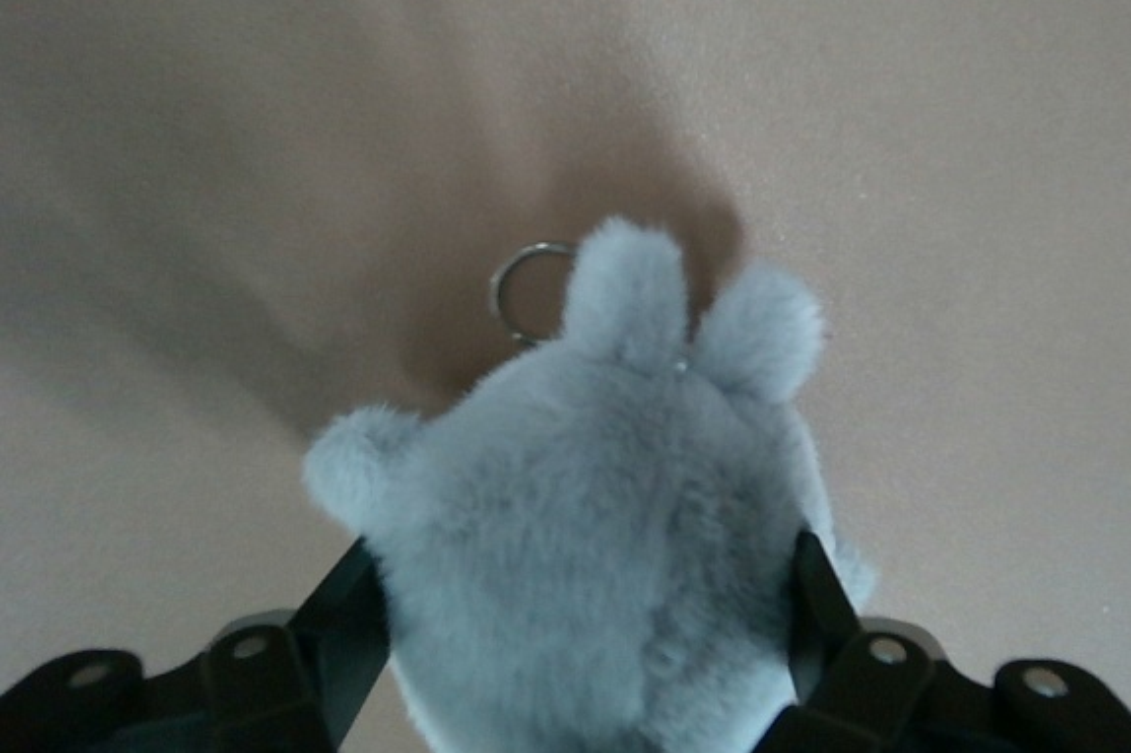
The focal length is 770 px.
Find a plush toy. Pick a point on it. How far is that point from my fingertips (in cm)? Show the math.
Where the fingertips would meet: pixel (588, 585), depth ≈ 16.4 cm
Plush toy: pixel (592, 505), depth ≈ 12.8 cm
Ahead = object depth − fingertip depth = 12.8 − 16.4 = -3.6 cm
Right of the fingertips ≈ 0.3 cm
Down from the fingertips ≈ -2.7 cm
Total distance = √(ahead² + right² + down²) = √((-3.6)² + 0.3² + (-2.7)²) = 4.5 cm
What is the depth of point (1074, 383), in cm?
18.9
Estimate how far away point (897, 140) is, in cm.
15.4
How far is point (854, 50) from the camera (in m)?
0.145
